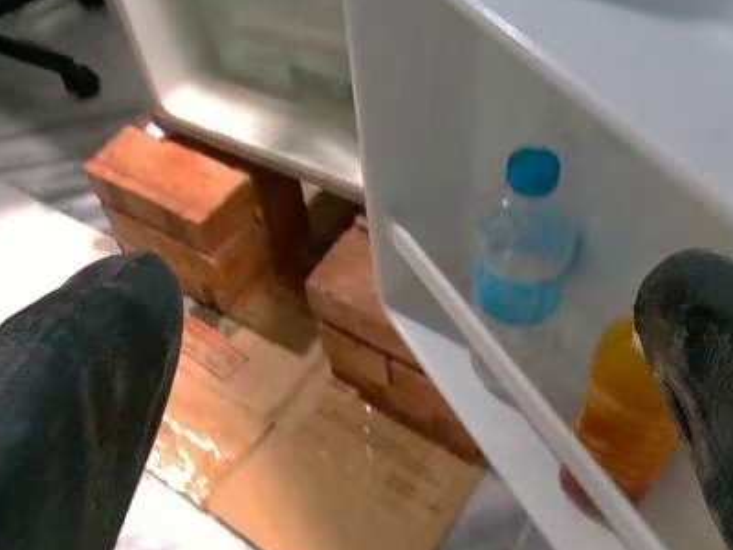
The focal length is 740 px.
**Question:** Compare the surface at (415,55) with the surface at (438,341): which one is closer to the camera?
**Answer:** the surface at (415,55)

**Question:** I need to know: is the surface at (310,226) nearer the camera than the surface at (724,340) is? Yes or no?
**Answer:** no

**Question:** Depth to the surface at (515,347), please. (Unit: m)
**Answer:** 0.465 m

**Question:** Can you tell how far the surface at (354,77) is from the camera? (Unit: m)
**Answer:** 0.446 m

